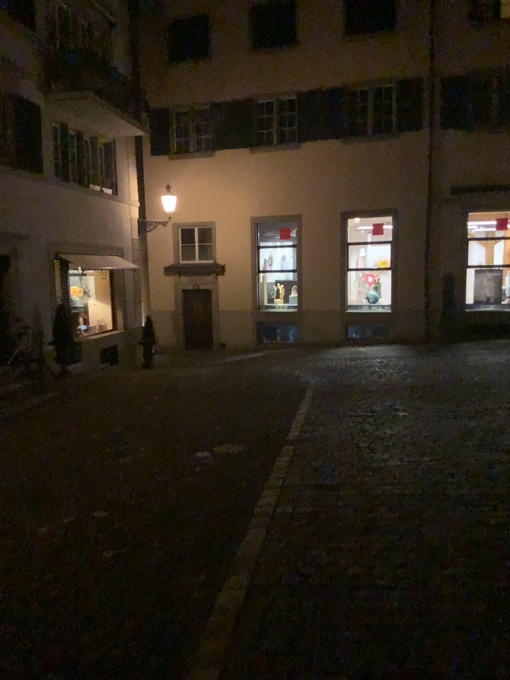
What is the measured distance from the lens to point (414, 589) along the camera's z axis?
2.94 m

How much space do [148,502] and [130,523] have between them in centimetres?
39

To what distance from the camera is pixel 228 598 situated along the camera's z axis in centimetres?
295

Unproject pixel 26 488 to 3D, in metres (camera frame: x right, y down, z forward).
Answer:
(-1.81, 1.25, 4.50)

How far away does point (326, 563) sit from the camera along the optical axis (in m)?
3.29

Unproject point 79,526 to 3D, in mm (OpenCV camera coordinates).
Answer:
(-1195, 1327, 3871)

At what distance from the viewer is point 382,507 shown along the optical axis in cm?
410

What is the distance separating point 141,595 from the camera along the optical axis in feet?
9.82

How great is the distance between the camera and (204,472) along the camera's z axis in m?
4.98

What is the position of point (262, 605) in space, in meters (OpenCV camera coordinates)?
(0.05, 1.38, 2.86)

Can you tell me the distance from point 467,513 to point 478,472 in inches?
35.0

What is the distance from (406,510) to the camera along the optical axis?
402 centimetres

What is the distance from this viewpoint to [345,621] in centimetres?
268

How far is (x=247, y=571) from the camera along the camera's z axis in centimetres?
324
